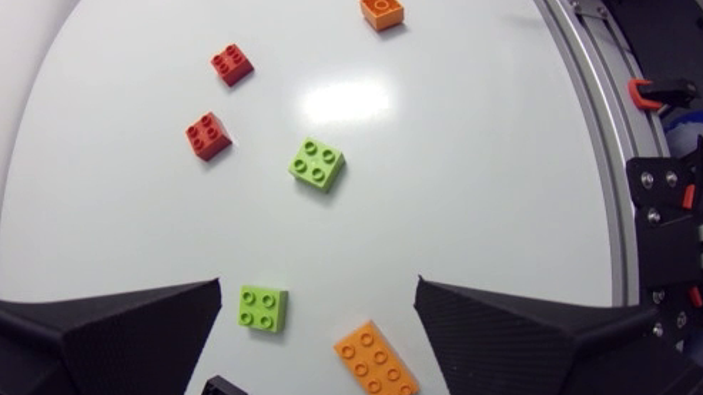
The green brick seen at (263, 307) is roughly 34 millimetres across.
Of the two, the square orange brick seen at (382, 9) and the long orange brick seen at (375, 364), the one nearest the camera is the long orange brick.
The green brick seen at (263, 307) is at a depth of 227 millimetres.
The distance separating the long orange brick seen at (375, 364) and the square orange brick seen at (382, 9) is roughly 301 millimetres.
